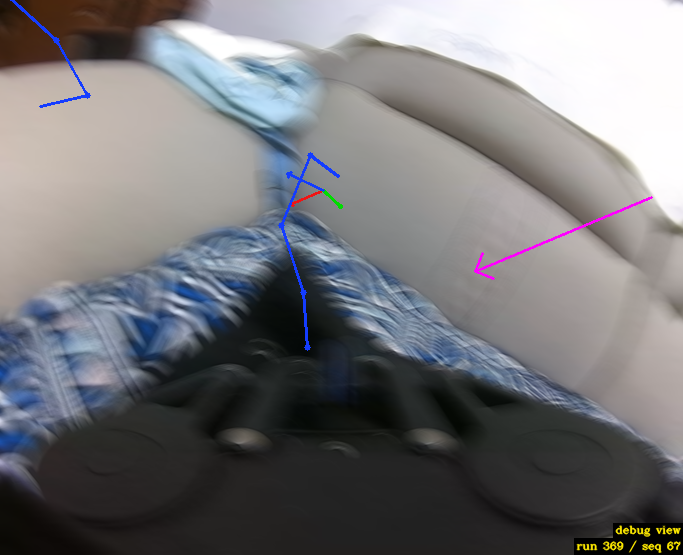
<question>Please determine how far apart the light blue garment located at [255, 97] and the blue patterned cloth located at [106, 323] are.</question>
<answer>36.4cm.</answer>
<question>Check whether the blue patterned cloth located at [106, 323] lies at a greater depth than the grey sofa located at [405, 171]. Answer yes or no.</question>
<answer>No.</answer>
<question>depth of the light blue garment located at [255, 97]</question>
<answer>40.7cm.</answer>
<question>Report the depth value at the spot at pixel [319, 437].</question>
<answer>6.2cm.</answer>
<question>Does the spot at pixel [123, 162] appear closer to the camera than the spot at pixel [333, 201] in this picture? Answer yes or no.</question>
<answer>Yes.</answer>
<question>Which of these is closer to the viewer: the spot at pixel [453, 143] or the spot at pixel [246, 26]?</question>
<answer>The spot at pixel [453, 143].</answer>
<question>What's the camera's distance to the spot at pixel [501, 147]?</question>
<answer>41.1cm.</answer>
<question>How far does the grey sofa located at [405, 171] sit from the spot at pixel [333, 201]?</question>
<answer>11.3cm.</answer>
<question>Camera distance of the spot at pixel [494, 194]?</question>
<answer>40.5cm.</answer>
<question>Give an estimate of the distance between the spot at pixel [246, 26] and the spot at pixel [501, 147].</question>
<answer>82.3cm.</answer>
